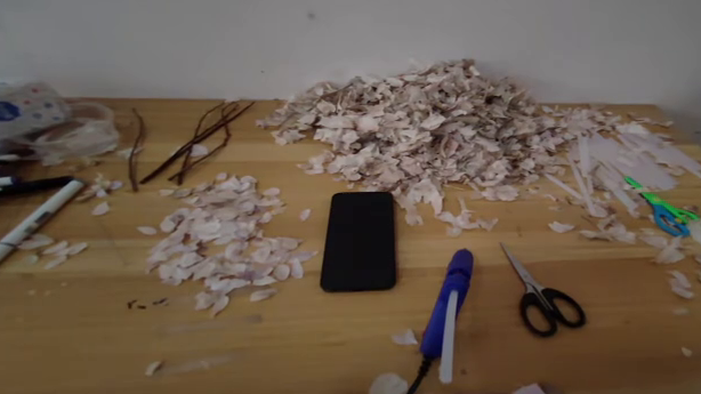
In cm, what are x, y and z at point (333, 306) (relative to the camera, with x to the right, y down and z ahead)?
(-1.3, 14.7, 40.0)

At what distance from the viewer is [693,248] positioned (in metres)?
0.38

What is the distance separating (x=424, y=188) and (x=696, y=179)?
1.379 ft

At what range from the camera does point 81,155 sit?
60.1 cm

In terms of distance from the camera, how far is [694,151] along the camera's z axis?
498mm

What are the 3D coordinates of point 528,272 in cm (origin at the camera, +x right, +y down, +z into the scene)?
(20.2, 11.5, 39.2)

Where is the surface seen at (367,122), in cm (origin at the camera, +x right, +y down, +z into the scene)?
(2.5, -13.9, 50.3)

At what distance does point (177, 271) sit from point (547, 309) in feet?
1.30

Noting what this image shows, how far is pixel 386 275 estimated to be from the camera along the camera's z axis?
0.40 metres

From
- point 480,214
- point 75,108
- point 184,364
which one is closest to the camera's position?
point 184,364

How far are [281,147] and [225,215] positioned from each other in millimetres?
167

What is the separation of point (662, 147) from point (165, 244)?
741 mm

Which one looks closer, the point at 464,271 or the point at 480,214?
the point at 464,271

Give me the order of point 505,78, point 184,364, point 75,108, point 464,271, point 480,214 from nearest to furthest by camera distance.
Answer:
point 464,271 → point 184,364 → point 480,214 → point 505,78 → point 75,108

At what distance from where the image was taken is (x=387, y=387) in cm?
23.3

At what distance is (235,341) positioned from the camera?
1.281ft

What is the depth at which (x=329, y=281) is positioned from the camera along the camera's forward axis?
1.342 ft

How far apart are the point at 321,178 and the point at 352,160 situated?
0.06 meters

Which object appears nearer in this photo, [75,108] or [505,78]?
[505,78]

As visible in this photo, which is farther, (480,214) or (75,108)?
(75,108)

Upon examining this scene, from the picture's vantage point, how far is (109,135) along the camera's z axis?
60.4 cm

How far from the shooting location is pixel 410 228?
45.3cm

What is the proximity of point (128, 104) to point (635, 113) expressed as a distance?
90.0cm
